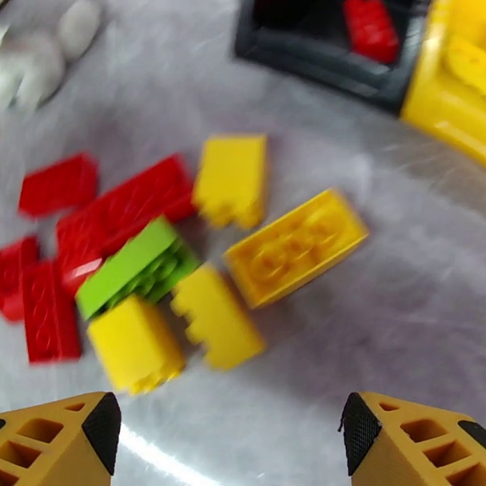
Swiping the green brick at (136, 268) away from the gripper: left or right, from the camera's view?
Answer: Left
After turning this image 90 degrees to the left, is the yellow bin at (460, 129) in the bottom or top half?
Answer: Top
In the camera image, does the green brick at (136, 268) fail to be on the gripper's right?
Answer: Yes
